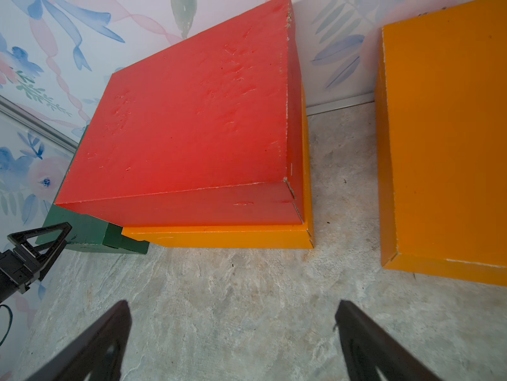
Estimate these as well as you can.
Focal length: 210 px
The orange shoebox at (x=466, y=96) — how much sideways and how much up or down to line up?
Options: 26.5 centimetres left, then 6.9 centimetres down | 26.5 centimetres right, then 6.9 centimetres up | 26.5 centimetres right, then 6.9 centimetres down | 26.5 centimetres left, then 6.9 centimetres up
-> 26.5 centimetres right, then 6.9 centimetres up
What distance along the pointing axis separates the jaws from the orange shoebox at (x=466, y=96)?
Options: 32.4 centimetres | 13.5 centimetres | 20.9 centimetres
-> 20.9 centimetres
